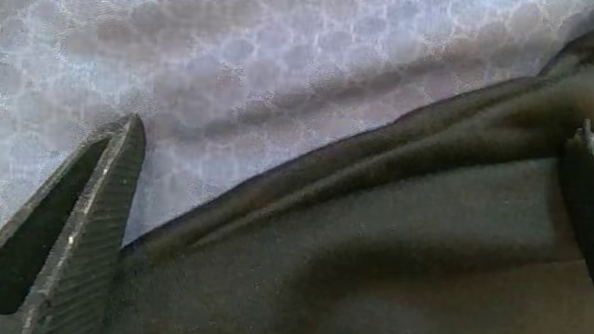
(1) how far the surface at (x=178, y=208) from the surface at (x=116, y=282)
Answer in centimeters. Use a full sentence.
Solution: As the crow flies, the surface at (x=178, y=208) to the surface at (x=116, y=282) is 1.9 centimeters.
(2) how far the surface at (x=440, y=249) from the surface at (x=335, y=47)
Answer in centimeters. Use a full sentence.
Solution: As the crow flies, the surface at (x=440, y=249) to the surface at (x=335, y=47) is 4.7 centimeters.
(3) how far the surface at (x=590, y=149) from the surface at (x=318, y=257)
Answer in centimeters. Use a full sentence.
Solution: As the crow flies, the surface at (x=590, y=149) to the surface at (x=318, y=257) is 5.0 centimeters.
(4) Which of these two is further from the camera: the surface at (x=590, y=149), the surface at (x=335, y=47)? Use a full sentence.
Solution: When the surface at (x=590, y=149) and the surface at (x=335, y=47) are compared by camera distance, the farther is the surface at (x=335, y=47).
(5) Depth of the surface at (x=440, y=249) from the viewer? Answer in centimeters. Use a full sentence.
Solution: In camera coordinates, the surface at (x=440, y=249) has a depth of 10.7 centimeters.
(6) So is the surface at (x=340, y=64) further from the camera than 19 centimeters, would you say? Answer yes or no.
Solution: no
